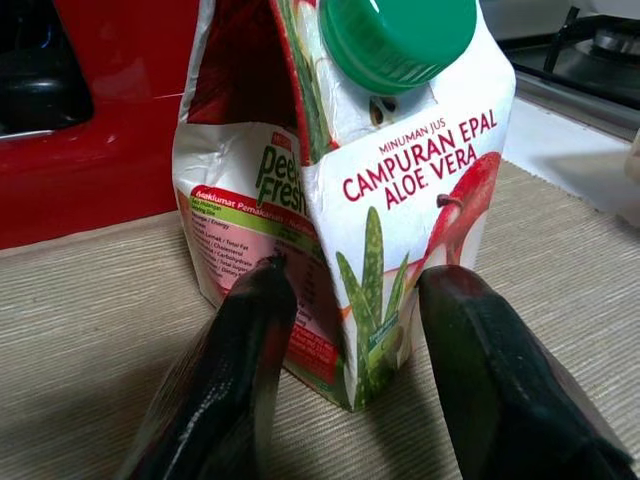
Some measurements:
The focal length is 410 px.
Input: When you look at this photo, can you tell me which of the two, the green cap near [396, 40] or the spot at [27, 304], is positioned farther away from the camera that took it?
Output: the spot at [27, 304]
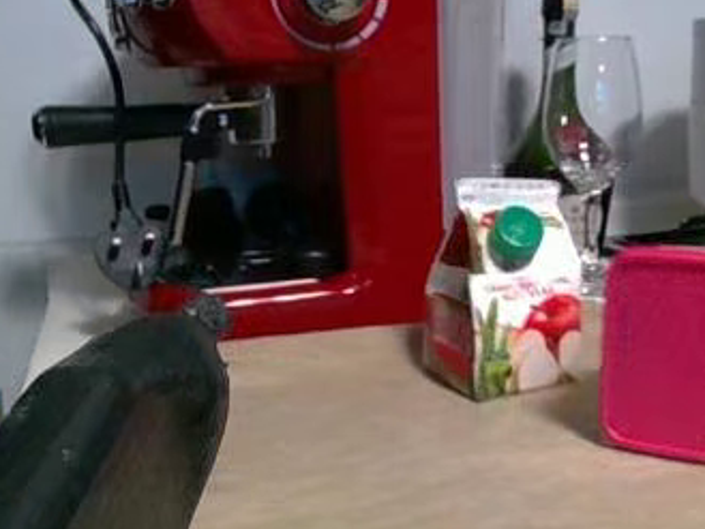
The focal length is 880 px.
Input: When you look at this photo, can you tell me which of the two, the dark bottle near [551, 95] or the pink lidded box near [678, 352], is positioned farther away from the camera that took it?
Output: the dark bottle
